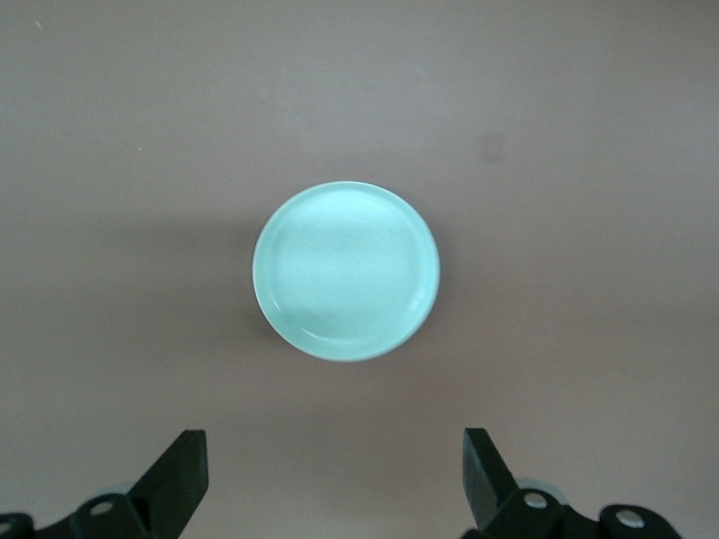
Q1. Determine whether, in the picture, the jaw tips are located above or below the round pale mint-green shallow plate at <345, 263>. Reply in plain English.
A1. The jaw tips appear below the round pale mint-green shallow plate at <345, 263> in the picture.

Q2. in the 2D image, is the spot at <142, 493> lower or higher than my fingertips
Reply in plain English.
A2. In the 2D image, the spot at <142, 493> appears lower than the fingertips.

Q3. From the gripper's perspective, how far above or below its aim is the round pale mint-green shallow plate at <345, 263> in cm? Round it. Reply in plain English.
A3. In the gripper's frame, the round pale mint-green shallow plate at <345, 263> sits relative to its pointing line, up or down, at 5cm up.

